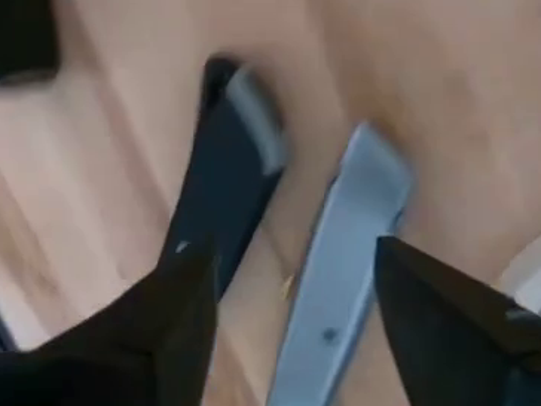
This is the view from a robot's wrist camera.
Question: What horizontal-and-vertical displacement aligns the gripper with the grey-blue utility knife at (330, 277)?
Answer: right by 1.8 cm, then down by 3.8 cm

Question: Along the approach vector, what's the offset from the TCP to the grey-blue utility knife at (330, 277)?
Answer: 4.6 cm

